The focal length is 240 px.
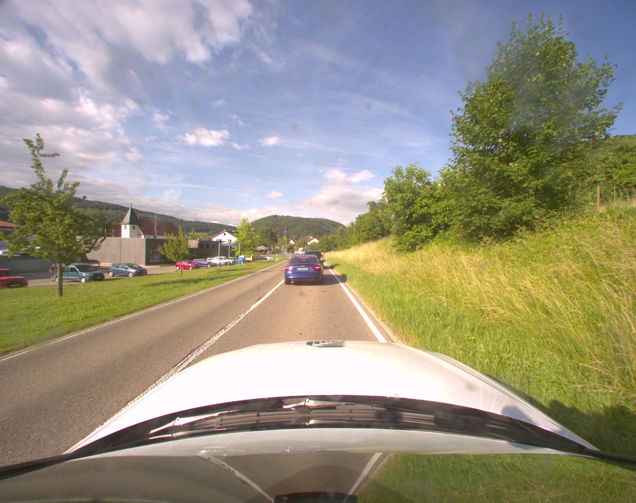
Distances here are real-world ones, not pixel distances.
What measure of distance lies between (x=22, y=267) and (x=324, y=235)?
208ft

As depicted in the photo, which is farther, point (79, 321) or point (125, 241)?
point (125, 241)

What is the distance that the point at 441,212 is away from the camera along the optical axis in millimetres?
13973

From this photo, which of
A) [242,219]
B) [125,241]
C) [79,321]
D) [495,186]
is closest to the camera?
[79,321]

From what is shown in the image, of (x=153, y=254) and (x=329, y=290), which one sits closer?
(x=329, y=290)

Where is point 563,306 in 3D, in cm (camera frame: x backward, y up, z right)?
(-389, -91, 394)

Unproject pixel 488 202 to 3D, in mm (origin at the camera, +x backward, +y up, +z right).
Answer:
(-8885, 1749, 6218)

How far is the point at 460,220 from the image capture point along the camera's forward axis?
9.66 m

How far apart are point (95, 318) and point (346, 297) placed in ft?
22.0

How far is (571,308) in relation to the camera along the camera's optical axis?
13.0ft

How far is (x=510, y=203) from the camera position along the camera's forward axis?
8494 mm

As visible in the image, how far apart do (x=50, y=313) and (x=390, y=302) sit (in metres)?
10.1

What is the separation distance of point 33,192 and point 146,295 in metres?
6.36

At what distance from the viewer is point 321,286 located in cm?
1044

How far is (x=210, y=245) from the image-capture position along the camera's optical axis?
206 feet

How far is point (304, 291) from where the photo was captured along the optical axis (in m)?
9.30

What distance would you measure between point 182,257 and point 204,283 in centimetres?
974

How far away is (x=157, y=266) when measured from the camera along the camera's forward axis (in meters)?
43.1

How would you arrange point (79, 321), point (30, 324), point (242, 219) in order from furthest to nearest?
point (242, 219) → point (30, 324) → point (79, 321)

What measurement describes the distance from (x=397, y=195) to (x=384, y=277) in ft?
20.0

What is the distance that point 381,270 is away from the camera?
1193 cm

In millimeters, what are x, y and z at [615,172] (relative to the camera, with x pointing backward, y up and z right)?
(-16284, 5234, 20073)

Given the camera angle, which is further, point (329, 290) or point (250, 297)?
point (329, 290)
